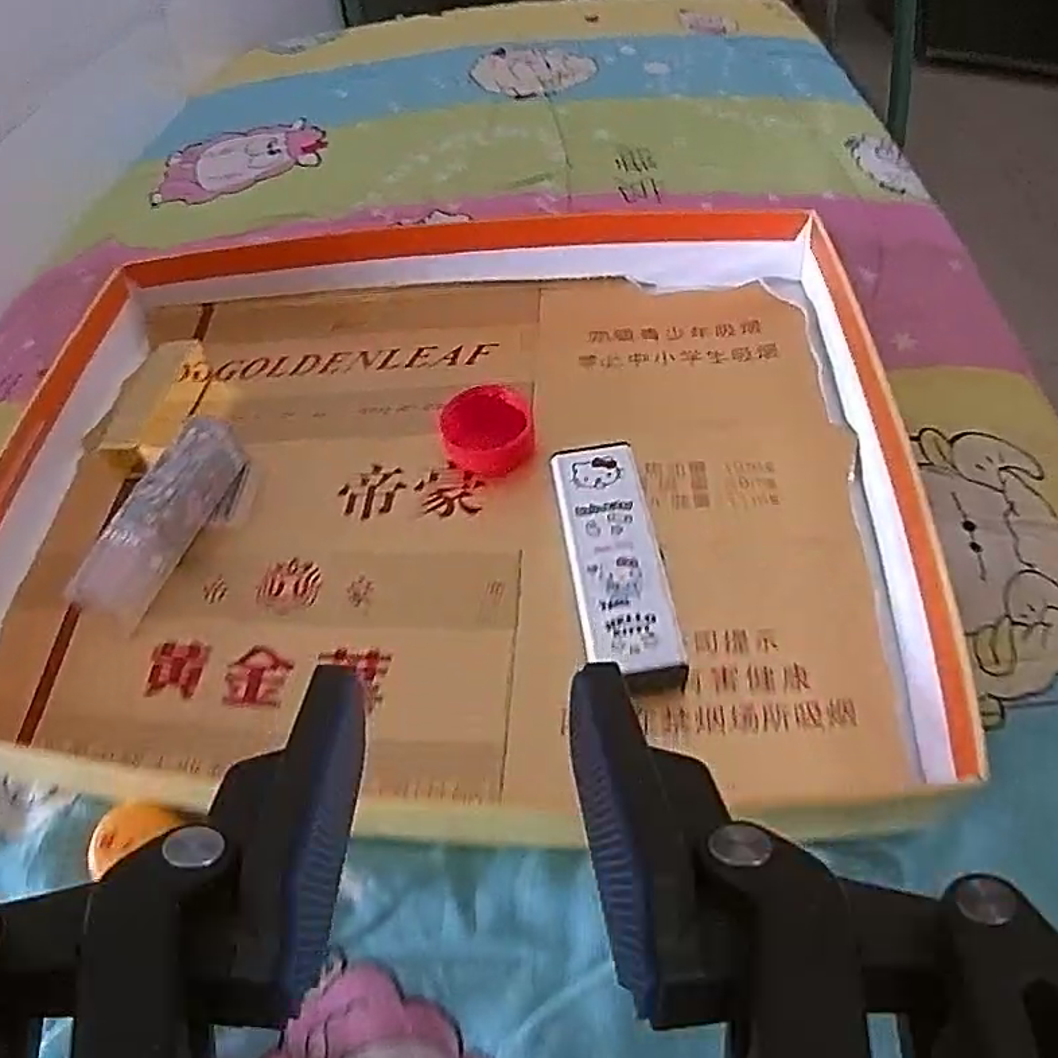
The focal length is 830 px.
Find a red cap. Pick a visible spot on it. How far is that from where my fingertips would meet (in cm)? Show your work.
Where the fingertips would meet: at (479, 703), depth ~ 12.9 cm
Red cap: at (485, 430), depth ~ 27.3 cm
Forward = object depth - fingertip depth = 27.3 - 12.9 = 14.4 cm
Right of the fingertips ~ 0.3 cm
Down from the fingertips ~ -5.1 cm
Total distance = sqrt(forward**2 + right**2 + down**2) = sqrt(14.4**2 + 0.3**2 + (-5.1)**2) = 15.3 cm
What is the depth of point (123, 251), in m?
0.422
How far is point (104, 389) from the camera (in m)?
0.327
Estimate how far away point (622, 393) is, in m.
0.282
